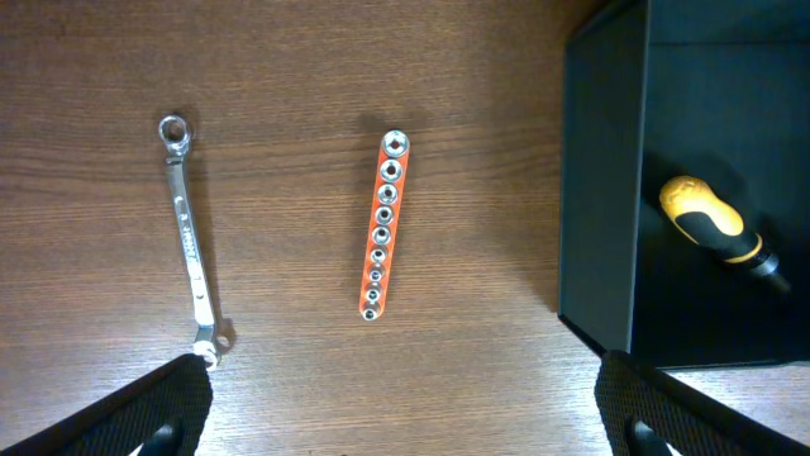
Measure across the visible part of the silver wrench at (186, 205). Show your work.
True size ≈ 16.9 cm
Edges: (172, 116), (212, 369)
Size in pixels = √((212 - 172)² + (369 - 116)²) = 256 px
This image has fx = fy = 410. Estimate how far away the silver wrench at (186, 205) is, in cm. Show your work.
Depth = focal length × true size / size in pixels = 410 × 16.9 / 256 = 27.1 cm
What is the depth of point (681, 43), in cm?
25.5
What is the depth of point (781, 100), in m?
0.262
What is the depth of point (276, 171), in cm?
26.5
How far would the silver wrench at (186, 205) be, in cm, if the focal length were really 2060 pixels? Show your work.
Depth = focal length × true size / size in pixels = 2060 × 16.9 / 256 = 136.0 cm
